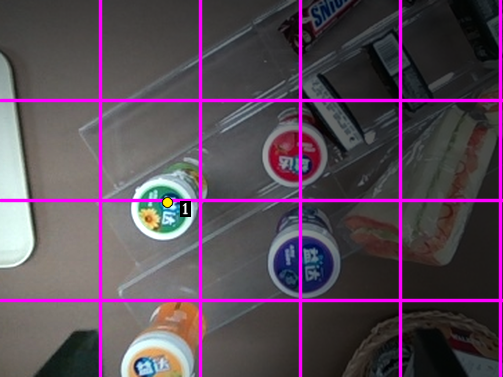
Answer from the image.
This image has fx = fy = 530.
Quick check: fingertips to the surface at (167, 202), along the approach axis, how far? 30.3 cm
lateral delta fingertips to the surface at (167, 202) Left 10.3 cm
